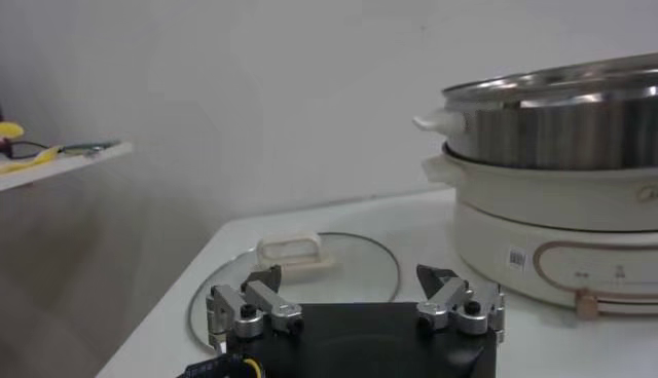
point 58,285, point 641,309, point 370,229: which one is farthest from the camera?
point 58,285

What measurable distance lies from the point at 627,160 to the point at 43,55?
3.117 ft

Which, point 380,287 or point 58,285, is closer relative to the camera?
point 380,287

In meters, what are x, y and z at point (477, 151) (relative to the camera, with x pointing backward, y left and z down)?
(-0.355, -0.153, -0.043)

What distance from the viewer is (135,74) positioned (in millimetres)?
684

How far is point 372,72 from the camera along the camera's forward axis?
2.190 ft

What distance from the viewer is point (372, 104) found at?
2.252 ft

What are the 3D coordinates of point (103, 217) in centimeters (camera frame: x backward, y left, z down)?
(-78.5, 53.7, 5.9)

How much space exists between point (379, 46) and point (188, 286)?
0.545 meters

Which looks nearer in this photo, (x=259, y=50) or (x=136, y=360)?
(x=136, y=360)

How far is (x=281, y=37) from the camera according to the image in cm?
65.4

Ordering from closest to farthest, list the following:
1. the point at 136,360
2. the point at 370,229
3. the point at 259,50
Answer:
the point at 136,360
the point at 370,229
the point at 259,50

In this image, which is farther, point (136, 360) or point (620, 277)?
point (136, 360)

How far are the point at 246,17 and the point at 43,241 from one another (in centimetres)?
72.0

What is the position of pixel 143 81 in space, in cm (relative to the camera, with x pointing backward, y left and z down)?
(-68.8, 38.8, -22.7)

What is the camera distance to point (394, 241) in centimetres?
53.6

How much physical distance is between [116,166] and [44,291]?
0.414 m

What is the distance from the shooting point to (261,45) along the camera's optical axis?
2.164 feet

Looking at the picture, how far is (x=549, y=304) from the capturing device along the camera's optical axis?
0.347 metres

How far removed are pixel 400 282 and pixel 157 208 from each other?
0.602 m

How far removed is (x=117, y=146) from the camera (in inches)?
23.16

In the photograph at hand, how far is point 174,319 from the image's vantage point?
432mm

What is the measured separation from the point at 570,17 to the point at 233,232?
76.5 centimetres
